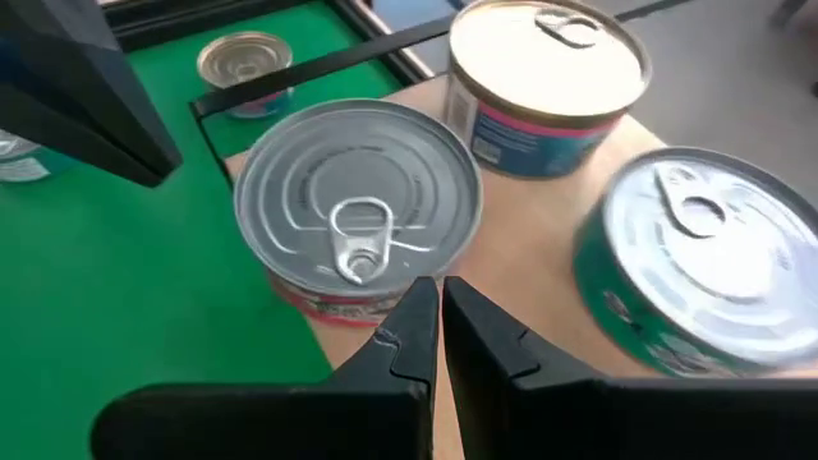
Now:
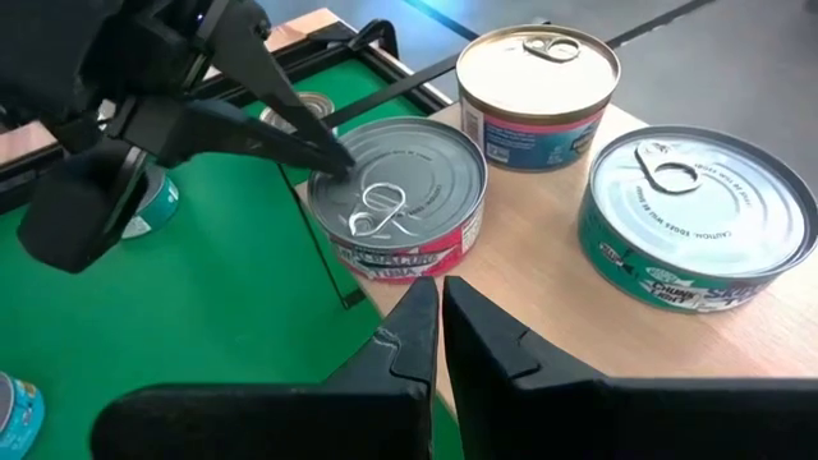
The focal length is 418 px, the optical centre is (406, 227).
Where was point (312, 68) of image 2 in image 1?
[270, 4]
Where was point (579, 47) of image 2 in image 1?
[599, 32]
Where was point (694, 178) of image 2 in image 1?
[722, 220]
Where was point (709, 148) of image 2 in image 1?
[740, 184]
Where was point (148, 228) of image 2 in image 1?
[45, 173]
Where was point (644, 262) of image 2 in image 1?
[660, 326]
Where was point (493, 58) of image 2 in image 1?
[497, 29]
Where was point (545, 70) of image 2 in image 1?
[557, 55]
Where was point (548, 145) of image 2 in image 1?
[551, 150]
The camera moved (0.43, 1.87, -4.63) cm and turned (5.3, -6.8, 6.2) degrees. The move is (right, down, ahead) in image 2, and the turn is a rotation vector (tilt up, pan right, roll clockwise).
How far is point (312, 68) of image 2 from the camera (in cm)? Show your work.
Match in image 1: (270, 4)
Lens distortion: small
Corrected for the turn = (270, 4) rotated by (-5.3, 6.8, -6.2) degrees = (308, 70)
Disparity in x = 308 - 312 = -4 px, too small to triangulate
Depth ≈ 58.7 cm
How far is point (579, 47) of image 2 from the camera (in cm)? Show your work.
Match in image 1: (599, 32)
Lens distortion: small
Corrected for the turn = (599, 32) rotated by (-5.3, 6.8, -6.2) degrees = (632, 45)
Disparity in x = 632 - 579 = 53 px
Pixels from centre = 632 - 406 = 226 px
Depth = (focal length * move right - pixels from centre * move ahead) / disparity = (418 * 0.43 - 226 * (-4.63)) / 53 = (179.74 - (-1046.38)) / 53 = 1226.12 / 53 = 23.1 cm
